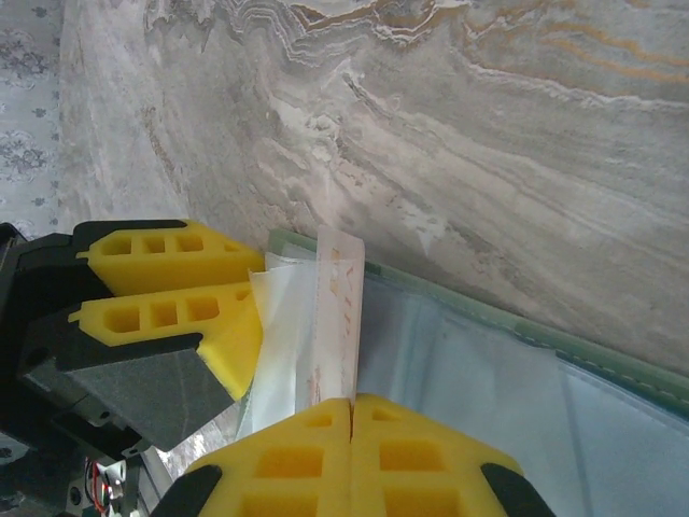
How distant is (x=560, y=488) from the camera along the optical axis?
3.50 inches

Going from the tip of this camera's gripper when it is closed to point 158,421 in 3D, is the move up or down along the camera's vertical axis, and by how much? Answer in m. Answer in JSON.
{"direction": "down", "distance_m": 0.018}

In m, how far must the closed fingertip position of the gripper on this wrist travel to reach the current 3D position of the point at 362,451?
0.03

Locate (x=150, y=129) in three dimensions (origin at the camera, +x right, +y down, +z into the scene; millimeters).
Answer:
(-125, -82, 266)

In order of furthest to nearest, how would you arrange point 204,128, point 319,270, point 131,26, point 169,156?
point 131,26
point 169,156
point 204,128
point 319,270

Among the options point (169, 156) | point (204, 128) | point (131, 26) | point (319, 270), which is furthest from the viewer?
point (131, 26)

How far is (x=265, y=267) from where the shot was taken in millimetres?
162

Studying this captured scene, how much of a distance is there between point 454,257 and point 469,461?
2.11 inches

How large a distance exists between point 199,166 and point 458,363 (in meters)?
0.17

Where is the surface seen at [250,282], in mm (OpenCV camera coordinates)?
(-33, 8, 146)

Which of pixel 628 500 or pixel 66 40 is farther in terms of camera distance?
pixel 66 40

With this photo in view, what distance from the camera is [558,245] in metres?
0.09

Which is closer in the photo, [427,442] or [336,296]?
[427,442]

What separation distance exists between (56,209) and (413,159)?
0.62m

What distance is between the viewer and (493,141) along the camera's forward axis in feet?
0.32

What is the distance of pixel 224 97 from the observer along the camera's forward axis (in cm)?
19.2

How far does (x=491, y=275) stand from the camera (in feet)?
0.33

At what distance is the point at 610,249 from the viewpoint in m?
0.08

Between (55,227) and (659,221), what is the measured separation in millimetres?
682

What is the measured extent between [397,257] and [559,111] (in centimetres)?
5.4

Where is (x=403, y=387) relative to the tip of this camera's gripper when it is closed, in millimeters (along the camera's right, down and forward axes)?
(15, 1, 26)

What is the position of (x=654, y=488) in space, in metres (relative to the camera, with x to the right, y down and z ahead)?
(0.057, 0.042, 0.077)

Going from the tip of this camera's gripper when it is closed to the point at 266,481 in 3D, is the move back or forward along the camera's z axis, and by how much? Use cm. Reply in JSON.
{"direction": "back", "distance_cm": 3.3}

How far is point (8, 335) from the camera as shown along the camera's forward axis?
122 millimetres

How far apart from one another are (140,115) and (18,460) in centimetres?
22.7

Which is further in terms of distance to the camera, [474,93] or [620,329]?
[474,93]

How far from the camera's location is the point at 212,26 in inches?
7.81
